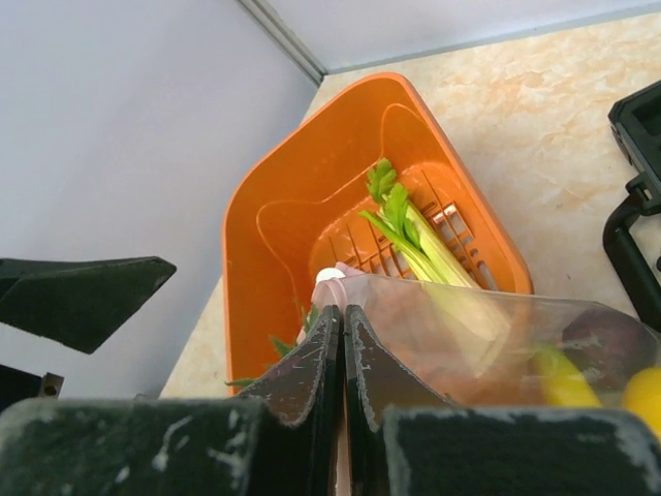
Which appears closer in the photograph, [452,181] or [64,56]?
[452,181]

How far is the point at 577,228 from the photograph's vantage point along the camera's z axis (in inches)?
17.30

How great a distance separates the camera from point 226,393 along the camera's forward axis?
2.194 ft

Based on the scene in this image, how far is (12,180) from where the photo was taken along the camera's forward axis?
65.2cm

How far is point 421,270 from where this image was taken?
48.1 cm

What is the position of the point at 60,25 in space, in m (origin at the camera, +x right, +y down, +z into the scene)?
(-0.390, -0.322, 0.664)

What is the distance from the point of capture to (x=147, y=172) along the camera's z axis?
2.537 ft

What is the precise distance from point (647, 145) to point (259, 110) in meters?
0.697

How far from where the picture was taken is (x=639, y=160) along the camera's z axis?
379mm

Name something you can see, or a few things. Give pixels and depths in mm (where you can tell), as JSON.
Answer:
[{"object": "purple eggplant", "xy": [603, 342]}, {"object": "leafy green-white stalk", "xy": [414, 233], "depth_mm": 503}]

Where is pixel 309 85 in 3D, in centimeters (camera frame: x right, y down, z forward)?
(-4.4, -35.2, 97.2)

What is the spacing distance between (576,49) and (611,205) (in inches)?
9.46

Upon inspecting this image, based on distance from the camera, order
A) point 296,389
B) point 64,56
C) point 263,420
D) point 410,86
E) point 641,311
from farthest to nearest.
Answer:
point 64,56, point 410,86, point 641,311, point 296,389, point 263,420

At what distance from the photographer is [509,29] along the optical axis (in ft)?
2.103

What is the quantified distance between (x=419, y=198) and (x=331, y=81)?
1.488 feet

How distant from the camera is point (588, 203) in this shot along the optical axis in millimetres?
445

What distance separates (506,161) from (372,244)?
0.196 meters

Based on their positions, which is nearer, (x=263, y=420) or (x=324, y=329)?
(x=263, y=420)
